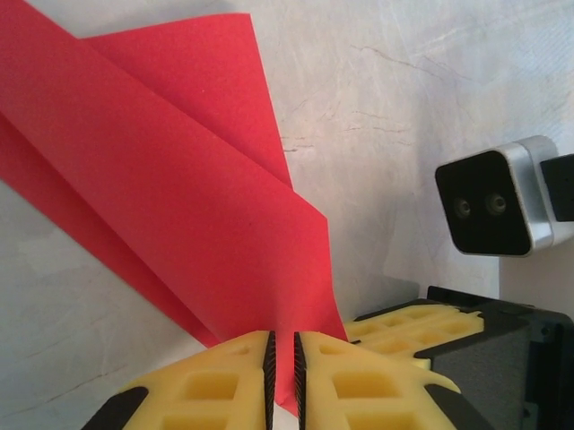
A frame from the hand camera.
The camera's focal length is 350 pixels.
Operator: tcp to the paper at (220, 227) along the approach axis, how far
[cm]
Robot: 1.2 centimetres
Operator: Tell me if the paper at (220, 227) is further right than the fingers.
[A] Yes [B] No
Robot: B
